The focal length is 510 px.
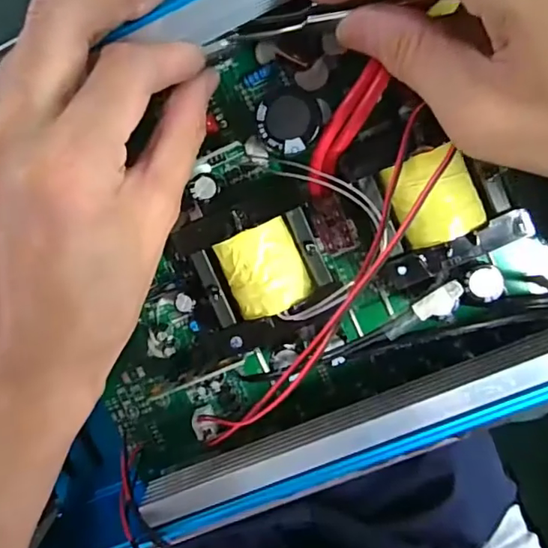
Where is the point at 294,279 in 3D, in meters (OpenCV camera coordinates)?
(0.006, 0.001, 0.208)

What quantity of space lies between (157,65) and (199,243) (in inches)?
2.92

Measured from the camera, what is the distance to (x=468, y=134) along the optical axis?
0.148 meters

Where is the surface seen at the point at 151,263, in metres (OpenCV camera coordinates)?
(-0.046, -0.005, 0.184)

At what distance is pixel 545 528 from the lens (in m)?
1.177

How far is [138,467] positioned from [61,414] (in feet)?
0.290

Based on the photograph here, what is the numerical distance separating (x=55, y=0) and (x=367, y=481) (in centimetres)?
35.6

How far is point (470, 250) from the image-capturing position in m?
0.205

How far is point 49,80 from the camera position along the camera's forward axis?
0.465 ft

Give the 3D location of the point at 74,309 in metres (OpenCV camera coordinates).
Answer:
(-0.064, 0.010, 0.156)

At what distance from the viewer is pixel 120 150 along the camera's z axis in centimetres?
14.6

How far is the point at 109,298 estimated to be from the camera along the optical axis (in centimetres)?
16.3

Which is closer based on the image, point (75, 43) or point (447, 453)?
point (75, 43)

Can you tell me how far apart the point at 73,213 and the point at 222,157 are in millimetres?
106

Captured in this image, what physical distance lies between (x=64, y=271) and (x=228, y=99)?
4.77 inches

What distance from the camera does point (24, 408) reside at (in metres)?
0.174

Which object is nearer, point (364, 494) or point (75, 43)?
point (75, 43)

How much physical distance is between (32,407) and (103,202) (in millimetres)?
82

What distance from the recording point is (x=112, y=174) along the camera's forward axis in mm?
144

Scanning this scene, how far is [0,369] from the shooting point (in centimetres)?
17.0
